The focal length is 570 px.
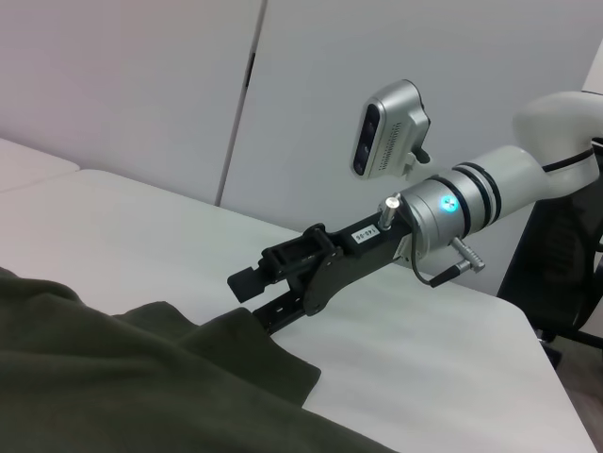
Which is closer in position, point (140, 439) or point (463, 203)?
point (140, 439)

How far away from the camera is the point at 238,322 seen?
0.399 m

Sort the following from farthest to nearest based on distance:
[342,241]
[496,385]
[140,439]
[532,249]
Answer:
1. [532,249]
2. [496,385]
3. [342,241]
4. [140,439]

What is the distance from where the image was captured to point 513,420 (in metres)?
0.444

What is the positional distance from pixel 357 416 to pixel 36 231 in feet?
1.122

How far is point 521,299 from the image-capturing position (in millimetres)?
1872

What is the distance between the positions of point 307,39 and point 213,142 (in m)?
0.176

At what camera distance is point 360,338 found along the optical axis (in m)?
0.508

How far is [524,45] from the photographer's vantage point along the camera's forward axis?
0.653 m

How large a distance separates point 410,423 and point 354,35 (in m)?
0.456

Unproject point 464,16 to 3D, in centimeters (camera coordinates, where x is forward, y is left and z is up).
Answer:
(65.3, -19.0, 24.1)

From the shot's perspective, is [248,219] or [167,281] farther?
[248,219]

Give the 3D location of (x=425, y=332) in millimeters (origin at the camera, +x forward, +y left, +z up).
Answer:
(557, -125, -99)

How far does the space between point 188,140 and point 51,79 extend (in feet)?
0.661

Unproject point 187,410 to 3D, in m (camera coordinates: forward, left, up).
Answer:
(0.327, 0.061, -0.102)

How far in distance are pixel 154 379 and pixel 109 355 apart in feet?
0.107

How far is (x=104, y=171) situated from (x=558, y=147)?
22.45 inches

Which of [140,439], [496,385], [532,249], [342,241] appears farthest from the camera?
[532,249]

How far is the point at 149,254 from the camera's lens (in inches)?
21.95

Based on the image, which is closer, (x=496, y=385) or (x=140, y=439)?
(x=140, y=439)

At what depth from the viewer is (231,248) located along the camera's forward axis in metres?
0.633

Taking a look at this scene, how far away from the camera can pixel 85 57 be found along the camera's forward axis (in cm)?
75.0

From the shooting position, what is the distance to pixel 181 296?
0.491 metres
